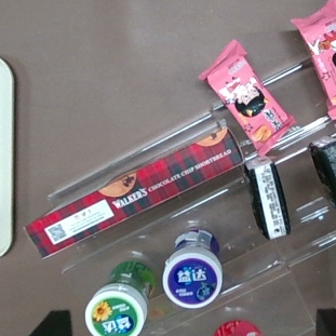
Does the tartan biscuit box at column 133, row 198 fit in 80 mm of space side to side? Yes or no? Answer: yes
Estimate how far from the lens the tartan biscuit box at column 133, row 198 is. I need it in millimetres. Roughly is fine. Answer: 431
Longest visible extent of the tartan biscuit box at column 133, row 198, in millimetres? Roughly is fine. Answer: 237
